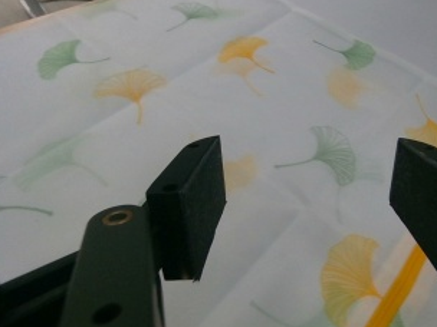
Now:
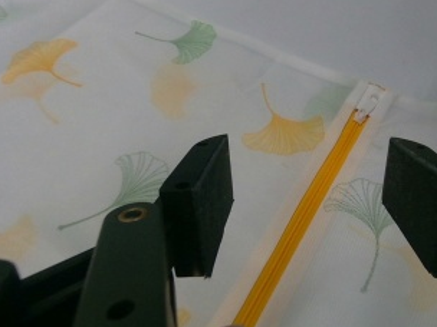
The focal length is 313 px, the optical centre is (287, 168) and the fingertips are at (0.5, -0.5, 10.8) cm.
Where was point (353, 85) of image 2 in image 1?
out of view
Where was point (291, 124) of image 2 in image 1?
out of view
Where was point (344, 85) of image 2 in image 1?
out of view
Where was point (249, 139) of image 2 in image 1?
[411, 133]
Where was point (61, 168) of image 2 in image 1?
[269, 127]
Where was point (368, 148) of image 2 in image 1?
out of view
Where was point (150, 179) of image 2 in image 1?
[337, 147]
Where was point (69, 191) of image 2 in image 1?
[278, 143]
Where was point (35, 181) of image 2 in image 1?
[252, 132]
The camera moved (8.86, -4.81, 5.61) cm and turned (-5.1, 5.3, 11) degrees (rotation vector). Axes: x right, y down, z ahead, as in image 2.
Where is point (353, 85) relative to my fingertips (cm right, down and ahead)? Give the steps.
Same point in image 1: out of view, so can't triangulate
Depth by eye ≈ 22.6 cm
Right of the camera = (x - centre x) · depth / focal length = (353 - 287) · 22.6 / 313 = 4.8 cm
Down from the camera = (y - centre y) · depth / focal length = (85 - 168) · 22.6 / 313 = -6.0 cm
Offset = (right, down, depth) - fingertips = (4.8, -6.0, 22.6) - (0.5, -0.5, 10.8) = (4.3, -5.5, 11.8) cm
Would closing now pinch that exact spot? no
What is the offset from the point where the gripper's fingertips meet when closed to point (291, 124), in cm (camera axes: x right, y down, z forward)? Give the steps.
Same point in image 1: out of view, so can't triangulate
Depth by eye ≈ 20.4 cm
Right of the camera = (x - centre x) · depth / focal length = (291 - 287) · 20.4 / 313 = 0.3 cm
Down from the camera = (y - centre y) · depth / focal length = (124 - 168) · 20.4 / 313 = -2.9 cm
Offset = (right, down, depth) - fingertips = (0.3, -2.9, 20.4) - (0.5, -0.5, 10.8) = (-0.2, -2.4, 9.6) cm
Would closing now pinch that exact spot? no
